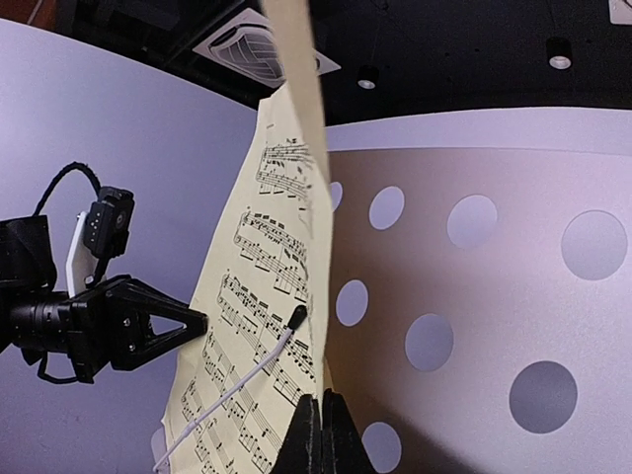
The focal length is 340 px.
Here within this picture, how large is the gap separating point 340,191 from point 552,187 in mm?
102

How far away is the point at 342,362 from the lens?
0.430 feet

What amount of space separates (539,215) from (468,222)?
0.025 m

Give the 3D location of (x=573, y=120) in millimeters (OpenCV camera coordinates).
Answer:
(362, -161, 363)

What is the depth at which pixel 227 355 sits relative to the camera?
20.7 centimetres

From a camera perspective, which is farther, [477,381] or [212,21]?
[212,21]

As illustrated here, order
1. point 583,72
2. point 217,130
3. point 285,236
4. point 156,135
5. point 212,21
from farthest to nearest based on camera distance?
point 583,72 > point 212,21 > point 217,130 > point 156,135 > point 285,236

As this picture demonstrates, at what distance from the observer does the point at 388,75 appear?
341.8cm

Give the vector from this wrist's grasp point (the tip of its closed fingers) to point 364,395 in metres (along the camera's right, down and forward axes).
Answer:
(0.016, 0.008, 0.023)

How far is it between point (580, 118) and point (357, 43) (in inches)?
123.48

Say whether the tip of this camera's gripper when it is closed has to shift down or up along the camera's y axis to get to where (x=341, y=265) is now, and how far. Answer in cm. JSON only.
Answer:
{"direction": "up", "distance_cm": 3.9}

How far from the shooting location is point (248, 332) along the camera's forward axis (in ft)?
0.639

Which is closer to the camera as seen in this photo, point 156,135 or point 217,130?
point 156,135

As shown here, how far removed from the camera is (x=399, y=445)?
9.7cm

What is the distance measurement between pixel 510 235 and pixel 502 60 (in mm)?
3633

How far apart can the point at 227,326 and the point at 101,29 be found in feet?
10.961

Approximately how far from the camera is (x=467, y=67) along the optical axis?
3.029 metres

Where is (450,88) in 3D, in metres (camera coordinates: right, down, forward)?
(1.571, -1.728, 3.510)

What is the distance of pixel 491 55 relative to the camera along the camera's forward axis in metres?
2.712

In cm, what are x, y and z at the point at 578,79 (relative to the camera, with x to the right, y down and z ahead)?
(266.4, -158.8, 246.8)

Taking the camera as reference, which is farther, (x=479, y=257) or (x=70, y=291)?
(x=70, y=291)

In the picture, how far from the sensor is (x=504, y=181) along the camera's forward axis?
0.098m

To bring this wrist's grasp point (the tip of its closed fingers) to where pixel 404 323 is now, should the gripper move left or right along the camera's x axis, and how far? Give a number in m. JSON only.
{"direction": "right", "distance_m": 0.029}

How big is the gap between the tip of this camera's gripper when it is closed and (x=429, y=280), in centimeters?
5.5

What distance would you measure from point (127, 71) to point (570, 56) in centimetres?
229.0

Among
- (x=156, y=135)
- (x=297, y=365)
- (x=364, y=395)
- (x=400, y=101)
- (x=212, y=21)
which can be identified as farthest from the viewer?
(x=400, y=101)

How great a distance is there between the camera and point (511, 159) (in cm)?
9.7
